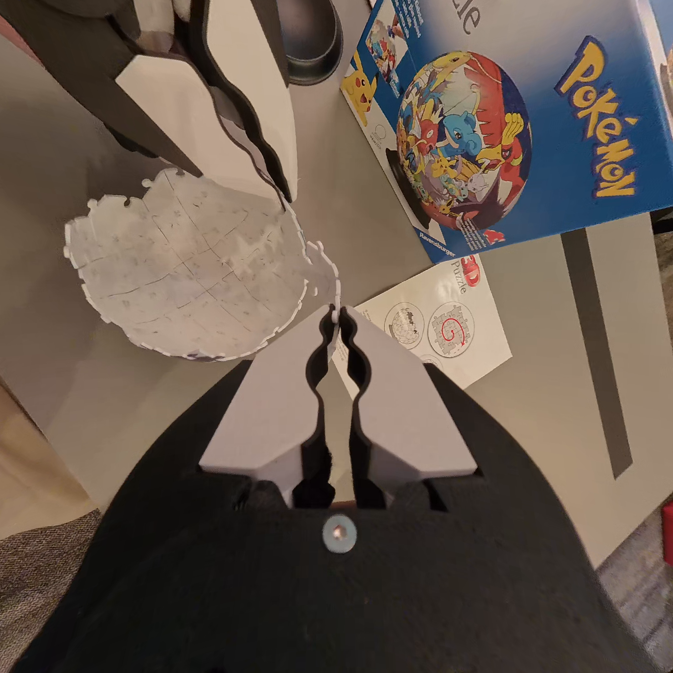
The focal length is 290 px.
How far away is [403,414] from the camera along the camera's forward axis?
76mm

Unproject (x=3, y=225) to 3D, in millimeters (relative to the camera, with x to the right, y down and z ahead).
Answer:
(-233, -77, 203)

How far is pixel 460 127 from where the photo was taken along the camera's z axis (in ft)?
0.653

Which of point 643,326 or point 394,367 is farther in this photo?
point 643,326

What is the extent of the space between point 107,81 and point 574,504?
2.088ft

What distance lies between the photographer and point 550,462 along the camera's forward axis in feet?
1.306

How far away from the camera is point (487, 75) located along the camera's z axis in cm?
16.7

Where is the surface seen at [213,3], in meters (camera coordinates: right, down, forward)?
(-0.047, -0.127, 0.110)

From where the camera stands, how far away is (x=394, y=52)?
8.03 inches

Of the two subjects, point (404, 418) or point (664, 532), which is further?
point (664, 532)

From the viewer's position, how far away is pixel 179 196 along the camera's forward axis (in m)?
0.191

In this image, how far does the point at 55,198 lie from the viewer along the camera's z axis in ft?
0.692

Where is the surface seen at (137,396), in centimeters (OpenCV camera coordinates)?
(-16.3, 5.0, 23.7)

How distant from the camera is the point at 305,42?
244 millimetres

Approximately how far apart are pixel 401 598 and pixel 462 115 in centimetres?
25.1

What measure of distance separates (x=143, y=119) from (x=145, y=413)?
8.31 inches

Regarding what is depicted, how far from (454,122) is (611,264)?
0.372m

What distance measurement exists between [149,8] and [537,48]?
0.579 ft

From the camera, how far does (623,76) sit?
0.126 m

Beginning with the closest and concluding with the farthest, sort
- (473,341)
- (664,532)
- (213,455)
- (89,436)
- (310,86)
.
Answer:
(213,455)
(89,436)
(310,86)
(473,341)
(664,532)

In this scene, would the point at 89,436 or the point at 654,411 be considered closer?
the point at 89,436

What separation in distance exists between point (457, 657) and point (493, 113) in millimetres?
241

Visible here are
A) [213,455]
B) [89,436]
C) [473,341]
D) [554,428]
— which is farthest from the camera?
[554,428]
